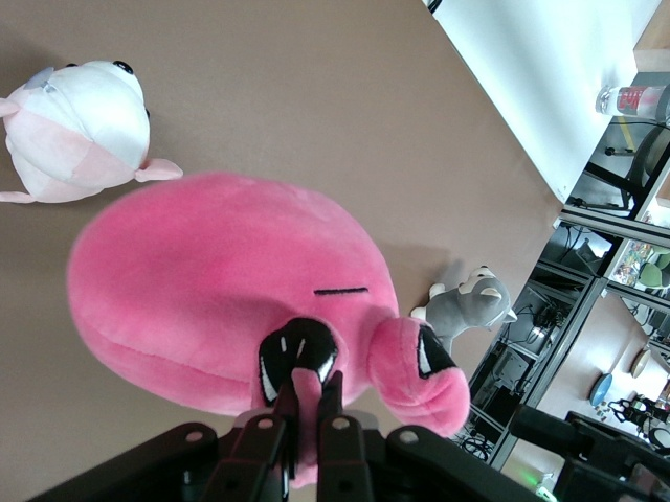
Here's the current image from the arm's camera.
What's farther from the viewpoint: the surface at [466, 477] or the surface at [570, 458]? the surface at [570, 458]
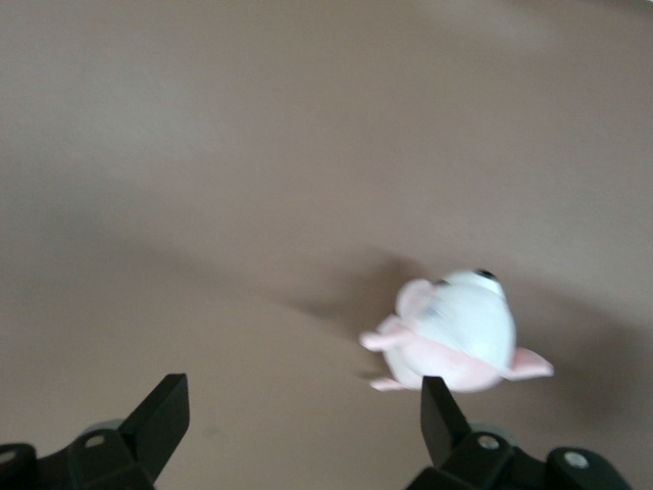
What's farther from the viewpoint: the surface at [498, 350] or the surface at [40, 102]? the surface at [40, 102]
